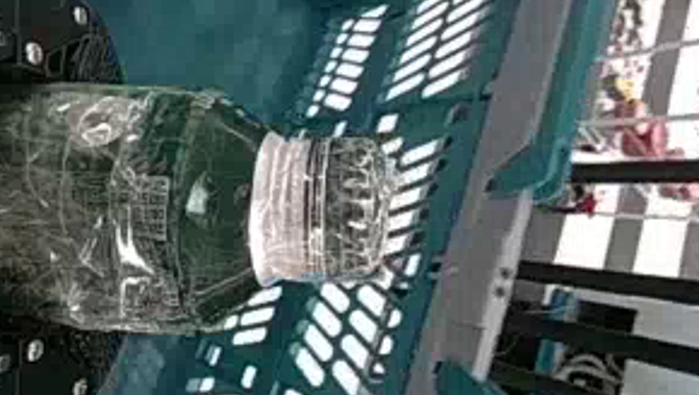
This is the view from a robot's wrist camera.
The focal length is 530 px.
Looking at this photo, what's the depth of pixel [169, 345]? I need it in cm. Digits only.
36.7

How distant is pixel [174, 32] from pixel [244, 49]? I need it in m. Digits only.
0.057

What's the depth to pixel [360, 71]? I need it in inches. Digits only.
15.0

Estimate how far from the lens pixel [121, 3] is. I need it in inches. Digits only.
13.3

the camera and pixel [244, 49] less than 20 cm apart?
No

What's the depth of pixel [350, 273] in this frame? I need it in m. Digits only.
0.145

